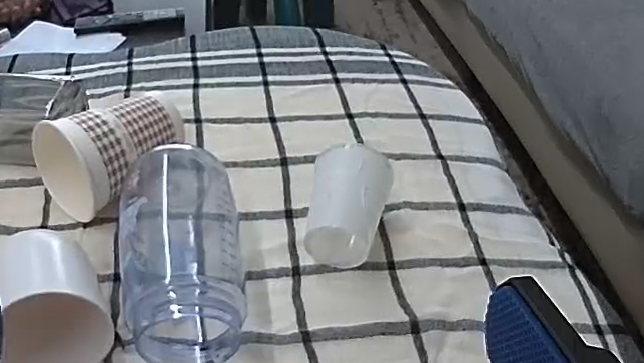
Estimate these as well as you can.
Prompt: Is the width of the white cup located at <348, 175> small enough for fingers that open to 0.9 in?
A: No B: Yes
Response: A

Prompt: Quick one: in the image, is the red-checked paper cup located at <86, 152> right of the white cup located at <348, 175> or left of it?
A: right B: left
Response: B

